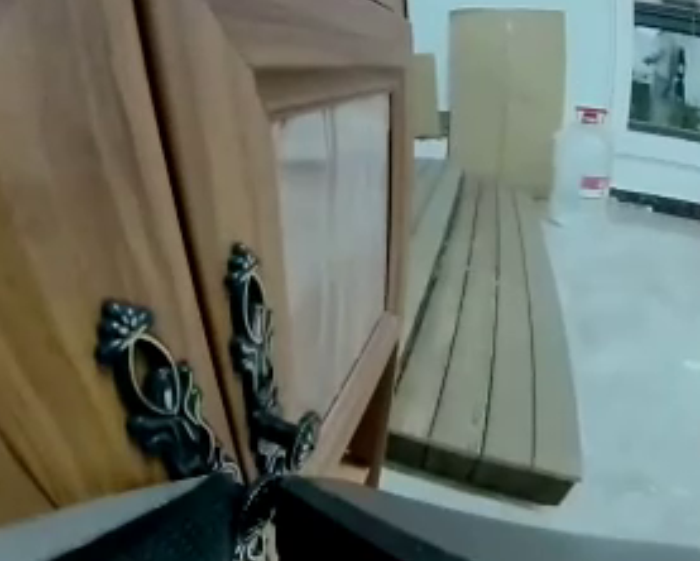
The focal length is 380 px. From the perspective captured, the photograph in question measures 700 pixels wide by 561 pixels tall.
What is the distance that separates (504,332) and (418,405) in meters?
0.320

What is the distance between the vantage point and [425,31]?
1971 millimetres

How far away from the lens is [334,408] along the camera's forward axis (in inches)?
9.52

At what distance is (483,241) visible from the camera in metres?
1.347

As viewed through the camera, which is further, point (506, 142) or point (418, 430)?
point (506, 142)

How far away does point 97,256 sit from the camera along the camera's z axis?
59 mm

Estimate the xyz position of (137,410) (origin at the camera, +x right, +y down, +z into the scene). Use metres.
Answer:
(-0.054, 0.035, 0.086)

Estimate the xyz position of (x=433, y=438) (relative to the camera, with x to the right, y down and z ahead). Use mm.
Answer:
(146, 260, 624)

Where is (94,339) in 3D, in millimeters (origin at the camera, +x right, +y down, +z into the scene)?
(-48, 11, 61)

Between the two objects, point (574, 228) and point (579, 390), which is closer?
point (579, 390)

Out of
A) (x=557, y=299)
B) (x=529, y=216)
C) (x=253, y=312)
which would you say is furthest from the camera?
(x=529, y=216)

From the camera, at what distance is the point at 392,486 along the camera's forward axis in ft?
2.096

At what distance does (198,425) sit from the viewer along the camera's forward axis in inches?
3.91

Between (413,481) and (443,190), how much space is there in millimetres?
1187

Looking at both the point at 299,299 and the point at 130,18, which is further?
the point at 299,299

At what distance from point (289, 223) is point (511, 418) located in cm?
66.0

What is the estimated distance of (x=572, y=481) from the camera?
562 mm

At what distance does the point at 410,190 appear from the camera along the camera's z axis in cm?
32.7

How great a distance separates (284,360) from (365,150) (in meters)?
0.141

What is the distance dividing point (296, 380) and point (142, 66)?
0.485 ft

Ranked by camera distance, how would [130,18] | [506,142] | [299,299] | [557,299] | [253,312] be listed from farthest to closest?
[506,142], [557,299], [299,299], [253,312], [130,18]

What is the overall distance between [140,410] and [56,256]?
5.3 centimetres

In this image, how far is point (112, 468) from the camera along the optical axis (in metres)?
0.082
